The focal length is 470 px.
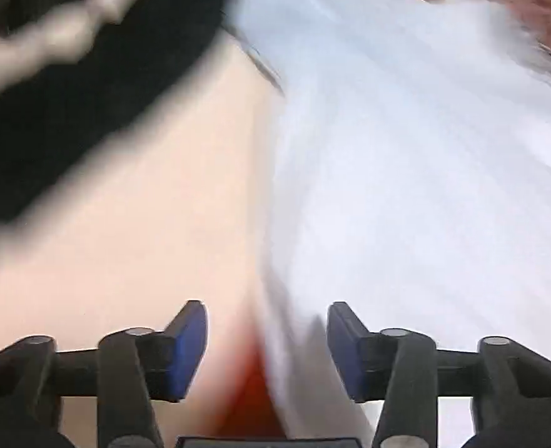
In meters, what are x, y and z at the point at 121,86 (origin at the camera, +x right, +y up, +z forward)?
(-0.098, 0.086, 0.277)

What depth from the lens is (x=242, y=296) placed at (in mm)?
218

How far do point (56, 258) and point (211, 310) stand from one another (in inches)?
2.92

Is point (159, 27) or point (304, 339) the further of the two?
point (159, 27)

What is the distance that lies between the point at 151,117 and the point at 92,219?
3.38 inches

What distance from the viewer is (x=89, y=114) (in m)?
0.253

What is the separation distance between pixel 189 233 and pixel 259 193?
0.172 feet

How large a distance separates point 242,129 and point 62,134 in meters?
0.114

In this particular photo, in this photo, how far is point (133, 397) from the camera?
7.7 cm

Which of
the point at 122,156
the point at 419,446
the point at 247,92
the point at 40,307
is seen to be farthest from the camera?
the point at 247,92

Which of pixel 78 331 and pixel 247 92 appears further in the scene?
pixel 247 92

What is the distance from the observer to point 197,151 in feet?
0.888

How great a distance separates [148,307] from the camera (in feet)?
0.647

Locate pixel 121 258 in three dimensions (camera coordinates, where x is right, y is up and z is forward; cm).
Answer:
(-7.1, -1.6, 20.8)

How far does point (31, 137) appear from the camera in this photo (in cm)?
22.5

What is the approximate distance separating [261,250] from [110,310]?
8.4 centimetres

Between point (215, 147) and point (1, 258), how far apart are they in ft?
0.469

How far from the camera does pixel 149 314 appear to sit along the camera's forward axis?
19.6 centimetres

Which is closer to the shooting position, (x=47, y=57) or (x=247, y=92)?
(x=47, y=57)

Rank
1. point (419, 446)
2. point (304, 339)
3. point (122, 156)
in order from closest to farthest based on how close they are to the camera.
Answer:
point (419, 446), point (304, 339), point (122, 156)

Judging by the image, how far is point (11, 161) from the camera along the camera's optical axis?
0.696ft

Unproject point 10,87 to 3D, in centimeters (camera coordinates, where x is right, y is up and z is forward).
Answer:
(-16.0, 8.0, 24.0)

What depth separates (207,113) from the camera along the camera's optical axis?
0.295 m
